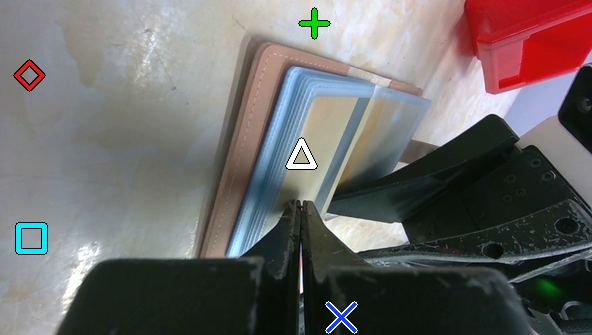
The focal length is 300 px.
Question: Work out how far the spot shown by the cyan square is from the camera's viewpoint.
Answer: 0.081 meters.

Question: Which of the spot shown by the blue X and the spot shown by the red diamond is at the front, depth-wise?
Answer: The spot shown by the blue X.

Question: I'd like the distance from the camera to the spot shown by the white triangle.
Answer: 0.137 meters.

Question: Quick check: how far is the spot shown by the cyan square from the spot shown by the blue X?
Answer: 0.091 meters.

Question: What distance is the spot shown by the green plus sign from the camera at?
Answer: 0.117 meters.

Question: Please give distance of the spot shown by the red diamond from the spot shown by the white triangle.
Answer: 0.095 meters.

